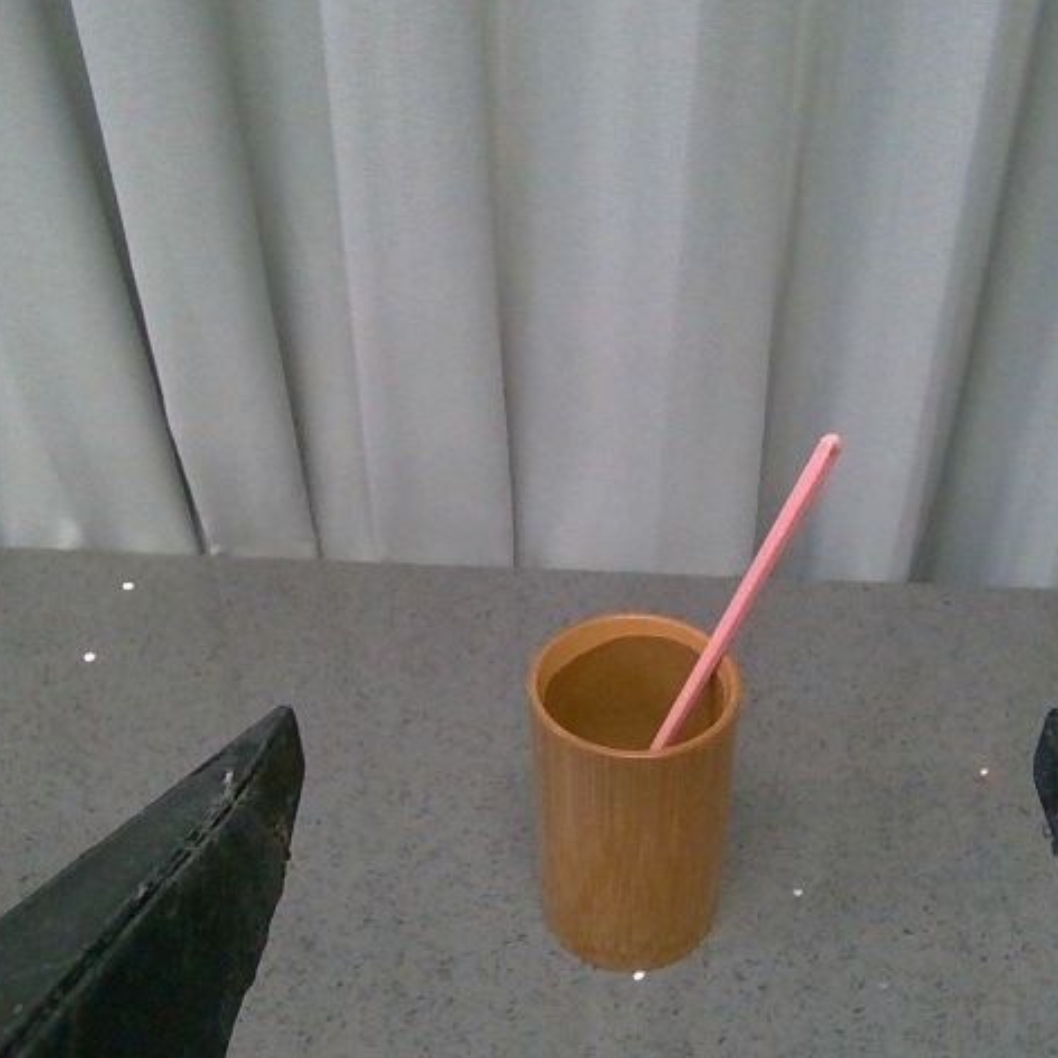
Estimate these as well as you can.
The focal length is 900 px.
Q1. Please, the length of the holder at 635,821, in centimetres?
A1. About 14.8 cm, I think.

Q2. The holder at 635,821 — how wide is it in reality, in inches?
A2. 2.9 in

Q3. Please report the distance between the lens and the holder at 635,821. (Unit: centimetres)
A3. It's about 32.8 cm away.

